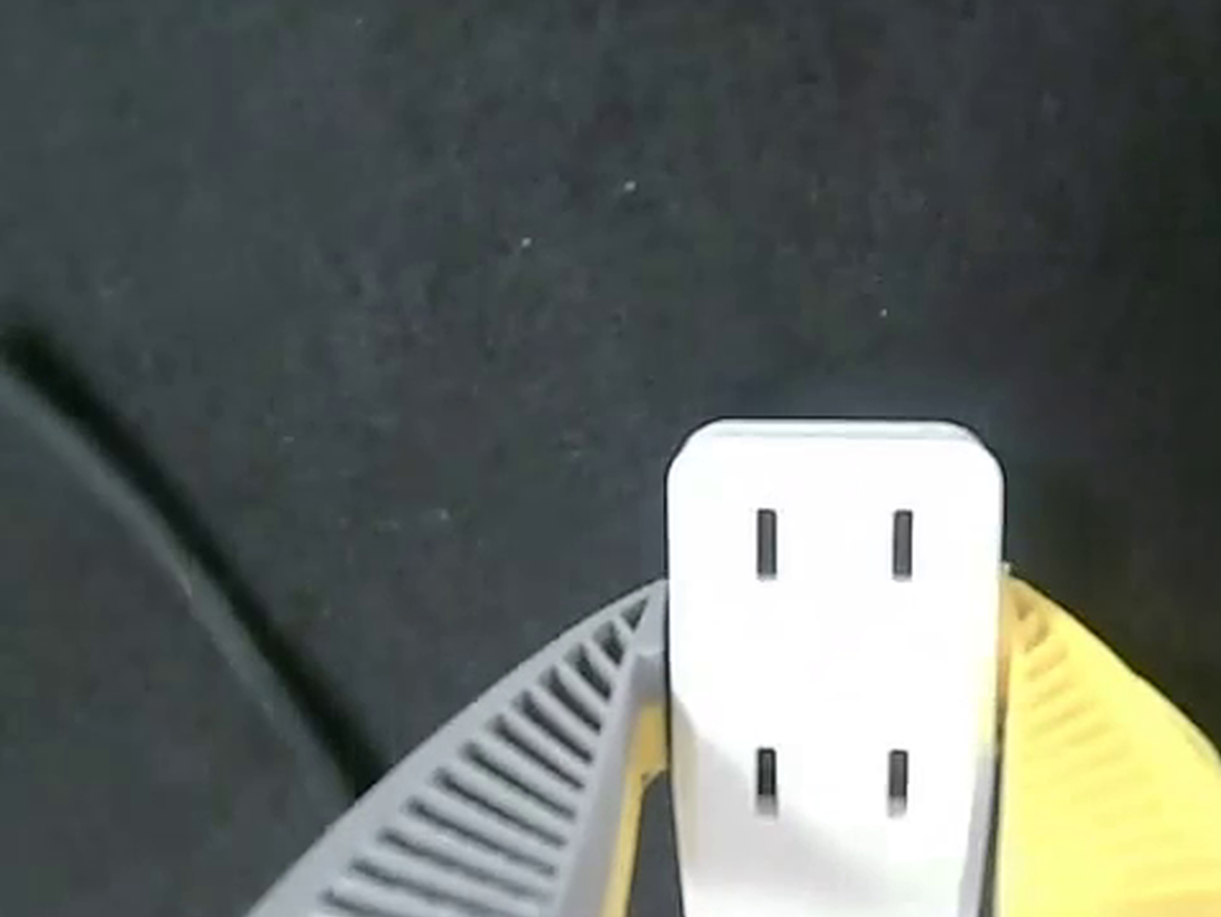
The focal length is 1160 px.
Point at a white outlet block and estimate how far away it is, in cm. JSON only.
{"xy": [836, 547], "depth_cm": 10.1}
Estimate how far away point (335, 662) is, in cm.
12.9
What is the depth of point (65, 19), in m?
0.128
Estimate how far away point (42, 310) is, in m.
0.130
